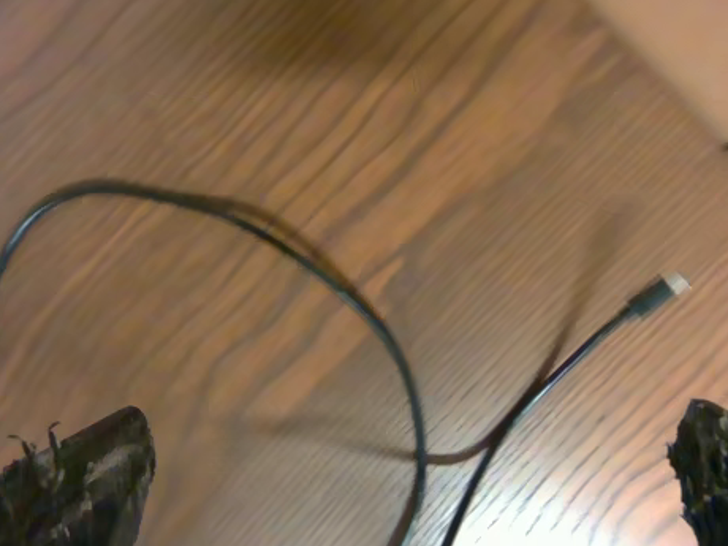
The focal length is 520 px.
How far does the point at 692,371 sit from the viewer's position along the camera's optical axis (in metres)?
0.248

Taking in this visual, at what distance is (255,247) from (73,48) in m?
0.134

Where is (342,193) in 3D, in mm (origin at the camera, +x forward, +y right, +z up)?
(258, -10, 39)

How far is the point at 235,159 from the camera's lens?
262mm

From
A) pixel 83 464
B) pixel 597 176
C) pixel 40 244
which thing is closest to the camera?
pixel 83 464

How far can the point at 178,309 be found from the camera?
266 mm

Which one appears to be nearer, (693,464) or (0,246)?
(693,464)

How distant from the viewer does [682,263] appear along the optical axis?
0.247 m

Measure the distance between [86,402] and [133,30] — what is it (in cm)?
18.8

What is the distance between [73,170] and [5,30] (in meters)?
0.076

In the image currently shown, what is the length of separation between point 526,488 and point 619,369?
7.7 cm

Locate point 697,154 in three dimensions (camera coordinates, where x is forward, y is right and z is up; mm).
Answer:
(245, 169, 60)

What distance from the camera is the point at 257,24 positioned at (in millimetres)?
259

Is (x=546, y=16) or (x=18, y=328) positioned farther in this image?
(x=18, y=328)

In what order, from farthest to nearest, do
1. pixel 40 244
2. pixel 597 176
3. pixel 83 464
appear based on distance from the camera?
pixel 40 244, pixel 597 176, pixel 83 464

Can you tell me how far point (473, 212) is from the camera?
254 millimetres

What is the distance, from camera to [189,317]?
0.265 metres

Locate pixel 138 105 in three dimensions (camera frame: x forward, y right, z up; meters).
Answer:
(0.265, -0.111, 0.084)

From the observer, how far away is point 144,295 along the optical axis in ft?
0.875

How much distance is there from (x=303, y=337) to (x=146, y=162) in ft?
0.385

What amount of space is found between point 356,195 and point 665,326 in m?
0.170

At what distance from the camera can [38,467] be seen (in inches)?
2.91

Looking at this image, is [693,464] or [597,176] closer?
[693,464]
